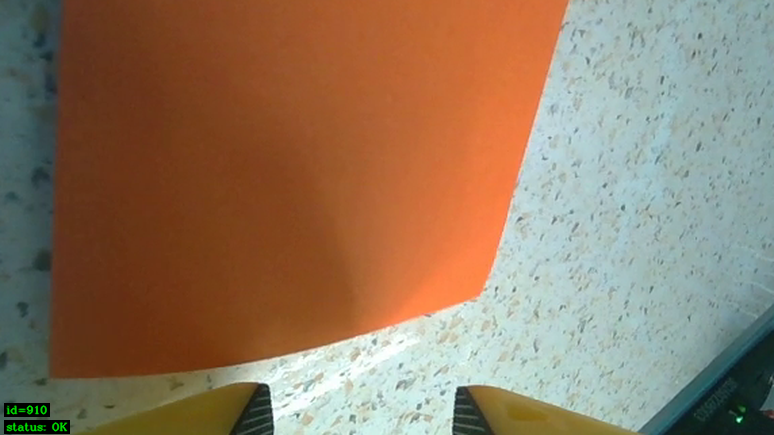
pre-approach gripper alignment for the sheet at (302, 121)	10 mm left; 47 mm up
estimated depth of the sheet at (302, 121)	88 mm
